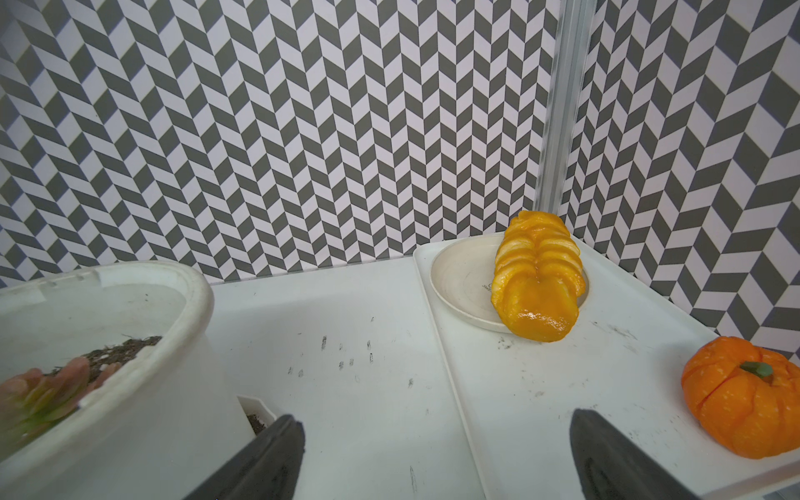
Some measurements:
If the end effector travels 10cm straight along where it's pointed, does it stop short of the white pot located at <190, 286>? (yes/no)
No
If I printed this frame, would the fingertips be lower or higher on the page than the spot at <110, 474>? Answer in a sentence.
The fingertips are higher in the frame.
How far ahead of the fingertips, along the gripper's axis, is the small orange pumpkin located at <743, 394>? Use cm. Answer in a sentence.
The gripper's remaining advance to be level with the small orange pumpkin located at <743, 394> is 7.3cm.
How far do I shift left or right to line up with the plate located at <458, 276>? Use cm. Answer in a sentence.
To line the gripper up with the plate located at <458, 276>, it needs to move 6.0cm to the right.
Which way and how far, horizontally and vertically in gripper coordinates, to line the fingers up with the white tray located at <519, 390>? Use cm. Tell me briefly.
You'd move 9.1cm to the right and 12.6cm down.
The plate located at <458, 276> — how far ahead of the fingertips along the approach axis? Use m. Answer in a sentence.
The approach depth from the fingertips to the plate located at <458, 276> is about 0.302m.
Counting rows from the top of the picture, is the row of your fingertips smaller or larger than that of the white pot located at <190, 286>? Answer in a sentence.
The row number is larger for the fingertips.
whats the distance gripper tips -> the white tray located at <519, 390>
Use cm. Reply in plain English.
Straight-line range from the fingertips to the white tray located at <519, 390>: 19.5cm.
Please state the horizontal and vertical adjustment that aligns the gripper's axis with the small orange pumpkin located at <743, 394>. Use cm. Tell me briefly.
Go 22.5cm to the right and 7.5cm down.
